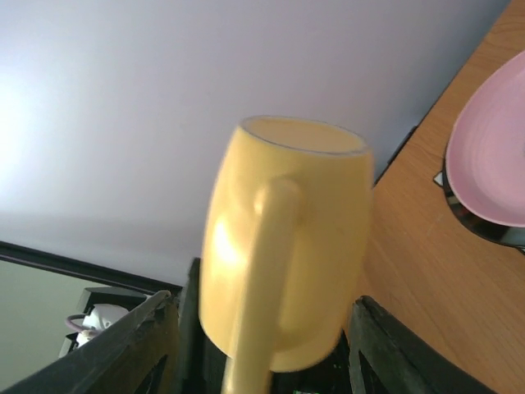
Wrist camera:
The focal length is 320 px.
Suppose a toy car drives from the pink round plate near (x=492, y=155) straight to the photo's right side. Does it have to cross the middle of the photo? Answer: no
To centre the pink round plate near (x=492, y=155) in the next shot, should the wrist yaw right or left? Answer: right
